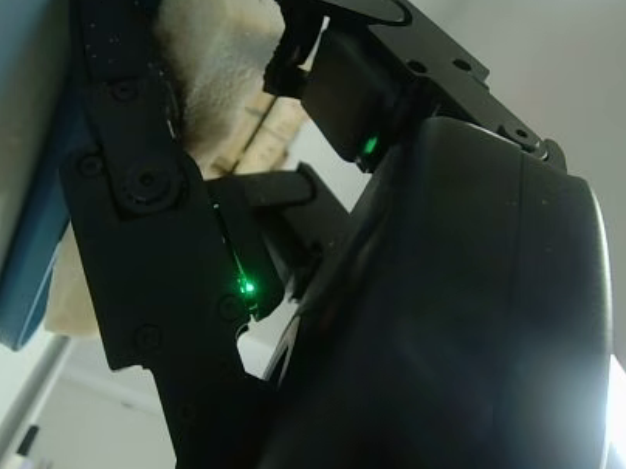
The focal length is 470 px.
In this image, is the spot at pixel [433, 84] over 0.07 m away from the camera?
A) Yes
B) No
A
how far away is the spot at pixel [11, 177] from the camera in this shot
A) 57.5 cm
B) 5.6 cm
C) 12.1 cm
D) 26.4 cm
C
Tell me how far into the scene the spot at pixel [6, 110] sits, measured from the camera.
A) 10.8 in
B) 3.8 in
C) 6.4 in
B
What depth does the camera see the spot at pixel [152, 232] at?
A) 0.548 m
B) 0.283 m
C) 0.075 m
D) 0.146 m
C
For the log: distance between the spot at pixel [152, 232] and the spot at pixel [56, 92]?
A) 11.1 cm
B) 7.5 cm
B
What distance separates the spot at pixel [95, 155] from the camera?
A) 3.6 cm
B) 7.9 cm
B
